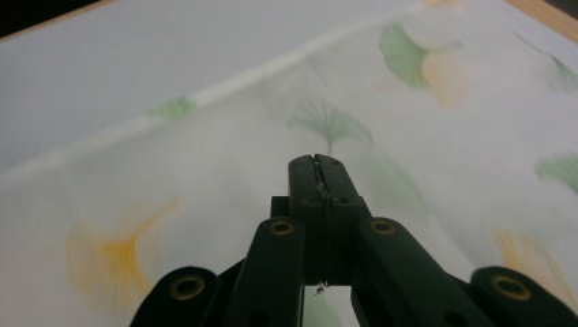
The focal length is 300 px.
What's the z-distance of pixel (406, 165) from the camera? -> 184 mm
How much distance separates the camera from pixel (424, 90)? -> 212 mm
What depth does the camera see pixel (488, 113) at? -> 203 mm
how far between pixel (255, 175) and pixel (86, 188) -> 101 mm
